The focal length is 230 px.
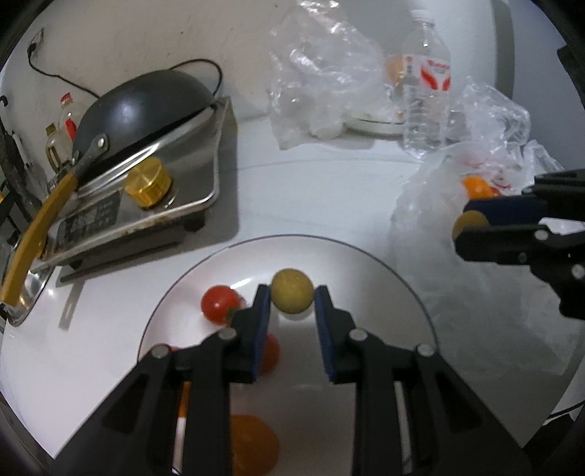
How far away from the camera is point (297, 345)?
0.420 ft

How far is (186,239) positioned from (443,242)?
0.803 ft

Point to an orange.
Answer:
[252, 443]

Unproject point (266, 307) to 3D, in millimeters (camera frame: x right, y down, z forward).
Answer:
(-12, 34, 103)

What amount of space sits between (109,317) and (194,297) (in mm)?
122

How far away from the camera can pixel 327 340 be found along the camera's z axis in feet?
0.259

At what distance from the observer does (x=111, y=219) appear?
6.11 inches

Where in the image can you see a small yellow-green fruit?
[291, 296]

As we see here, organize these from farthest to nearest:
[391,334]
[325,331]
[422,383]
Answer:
1. [391,334]
2. [325,331]
3. [422,383]

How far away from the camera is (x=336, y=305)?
143 mm

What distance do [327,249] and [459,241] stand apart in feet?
0.278

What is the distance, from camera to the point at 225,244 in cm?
20.9

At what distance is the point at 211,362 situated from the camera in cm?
6.0

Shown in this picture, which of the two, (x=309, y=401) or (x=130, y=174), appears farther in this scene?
(x=130, y=174)

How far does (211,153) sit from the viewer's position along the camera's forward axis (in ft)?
0.592

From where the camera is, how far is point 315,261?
5.98 inches

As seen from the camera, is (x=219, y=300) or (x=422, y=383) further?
(x=219, y=300)

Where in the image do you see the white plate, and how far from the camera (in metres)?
(395, 278), 0.122 metres

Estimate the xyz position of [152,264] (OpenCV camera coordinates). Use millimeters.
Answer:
(-145, 29, 203)

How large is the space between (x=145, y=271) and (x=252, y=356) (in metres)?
0.188
